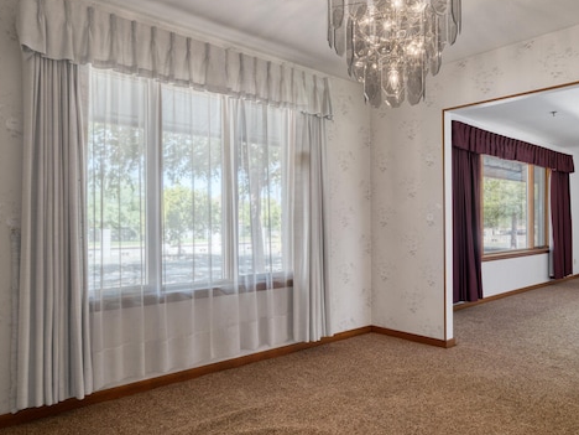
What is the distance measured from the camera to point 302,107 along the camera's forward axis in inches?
149

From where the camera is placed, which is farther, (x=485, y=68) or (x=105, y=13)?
(x=485, y=68)

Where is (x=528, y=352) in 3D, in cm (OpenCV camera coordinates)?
(212, 119, 362)

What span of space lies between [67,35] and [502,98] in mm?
3219

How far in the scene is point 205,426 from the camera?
7.99ft

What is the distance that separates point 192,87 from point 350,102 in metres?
1.79

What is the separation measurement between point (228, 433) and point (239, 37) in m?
2.82

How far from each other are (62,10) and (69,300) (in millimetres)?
1713

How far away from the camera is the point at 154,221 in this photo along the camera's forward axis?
3.00 m

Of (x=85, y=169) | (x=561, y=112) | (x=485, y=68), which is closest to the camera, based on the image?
(x=85, y=169)

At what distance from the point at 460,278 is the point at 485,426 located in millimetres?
3241

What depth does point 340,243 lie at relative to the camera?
13.8ft

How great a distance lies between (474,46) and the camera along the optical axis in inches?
138

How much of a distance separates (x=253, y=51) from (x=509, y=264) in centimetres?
513

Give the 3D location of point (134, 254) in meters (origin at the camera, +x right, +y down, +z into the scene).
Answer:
(-1.03, 0.25, 2.92)

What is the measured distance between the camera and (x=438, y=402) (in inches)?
104

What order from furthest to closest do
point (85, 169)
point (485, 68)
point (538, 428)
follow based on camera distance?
point (485, 68) → point (85, 169) → point (538, 428)

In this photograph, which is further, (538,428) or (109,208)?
(109,208)

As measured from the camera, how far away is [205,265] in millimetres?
3238

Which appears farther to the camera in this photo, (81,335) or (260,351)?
(260,351)

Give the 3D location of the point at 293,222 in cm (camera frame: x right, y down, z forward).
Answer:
(5, 5, 375)

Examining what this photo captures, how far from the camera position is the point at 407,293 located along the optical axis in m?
4.12

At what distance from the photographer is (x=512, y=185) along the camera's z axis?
6921mm
